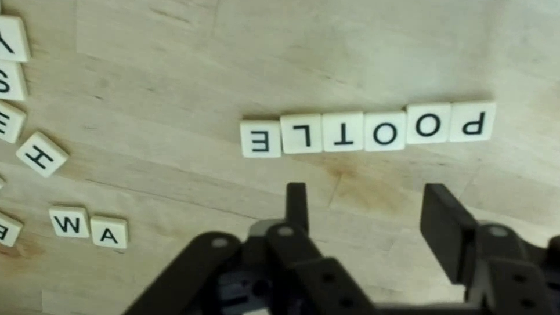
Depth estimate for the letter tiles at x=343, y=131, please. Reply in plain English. Around 19.3 centimetres.
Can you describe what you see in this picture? White tiles with black letters lie on a light wooden surface, some in a row and others scattered to the left, with my dark gripper fingers at the bottom.
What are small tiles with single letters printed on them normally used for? They are normally used for spelling out words in a word game.
